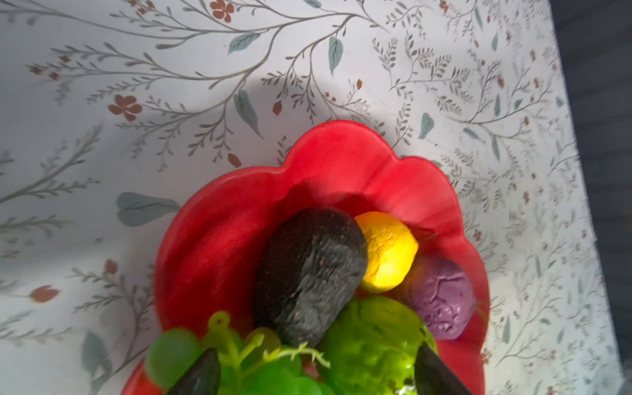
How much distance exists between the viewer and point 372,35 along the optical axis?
25.5 centimetres

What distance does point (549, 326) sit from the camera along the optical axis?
0.372 meters

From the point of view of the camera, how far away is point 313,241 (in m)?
0.141

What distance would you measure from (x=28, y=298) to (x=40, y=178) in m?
0.054

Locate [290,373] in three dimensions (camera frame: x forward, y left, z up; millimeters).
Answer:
(113, 11, -71)

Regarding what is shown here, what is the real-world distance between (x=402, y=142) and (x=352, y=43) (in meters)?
0.095

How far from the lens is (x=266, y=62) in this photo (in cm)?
20.0

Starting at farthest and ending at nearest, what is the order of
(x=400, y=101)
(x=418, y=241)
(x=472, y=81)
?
1. (x=472, y=81)
2. (x=400, y=101)
3. (x=418, y=241)

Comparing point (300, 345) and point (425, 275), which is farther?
point (425, 275)

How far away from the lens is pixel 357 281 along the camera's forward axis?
15.5cm

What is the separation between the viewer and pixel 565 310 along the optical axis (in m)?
0.399

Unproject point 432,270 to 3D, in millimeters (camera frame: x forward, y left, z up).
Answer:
(190, -83, -49)

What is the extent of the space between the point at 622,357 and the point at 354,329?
0.703 metres

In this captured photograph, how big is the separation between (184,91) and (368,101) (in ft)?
0.495

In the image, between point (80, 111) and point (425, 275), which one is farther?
point (425, 275)

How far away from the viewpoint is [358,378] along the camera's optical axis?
0.141m

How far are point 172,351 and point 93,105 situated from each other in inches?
5.09

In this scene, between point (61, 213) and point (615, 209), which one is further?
point (615, 209)

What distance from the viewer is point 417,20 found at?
0.951ft

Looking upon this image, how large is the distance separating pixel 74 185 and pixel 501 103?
44.4 cm

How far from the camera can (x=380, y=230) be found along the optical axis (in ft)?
0.570

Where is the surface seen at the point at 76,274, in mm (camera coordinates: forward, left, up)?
(135, 121, -37)

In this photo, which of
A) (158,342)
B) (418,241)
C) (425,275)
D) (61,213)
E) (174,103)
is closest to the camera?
(158,342)
